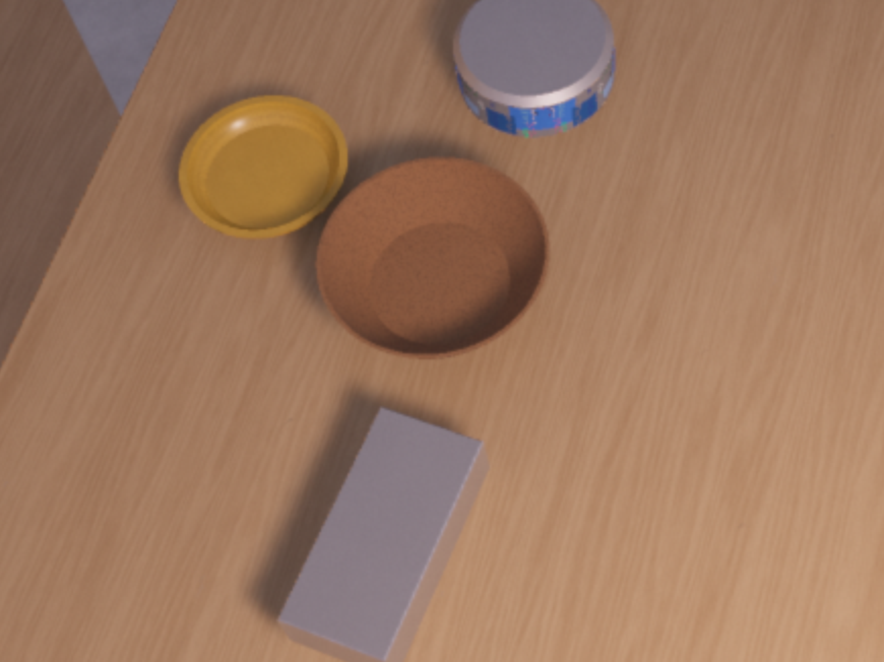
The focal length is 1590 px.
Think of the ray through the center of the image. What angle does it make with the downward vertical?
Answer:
Approximately 29 degrees
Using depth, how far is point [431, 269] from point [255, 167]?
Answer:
Approximately 11.7 centimetres
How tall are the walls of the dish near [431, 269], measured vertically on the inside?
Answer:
Approximately 2.7 centimetres
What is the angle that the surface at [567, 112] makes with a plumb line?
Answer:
Approximately 0 degrees
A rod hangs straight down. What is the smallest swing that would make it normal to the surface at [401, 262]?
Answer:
Approximately 0 degrees
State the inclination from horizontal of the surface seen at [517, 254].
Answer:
Approximately 49 degrees
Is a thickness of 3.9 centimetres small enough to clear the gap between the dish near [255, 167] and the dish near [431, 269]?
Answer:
Nope
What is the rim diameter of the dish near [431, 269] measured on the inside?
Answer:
Approximately 11.1 centimetres
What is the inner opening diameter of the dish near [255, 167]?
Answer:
Approximately 8.1 centimetres
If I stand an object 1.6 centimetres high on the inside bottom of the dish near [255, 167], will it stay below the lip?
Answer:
Nope
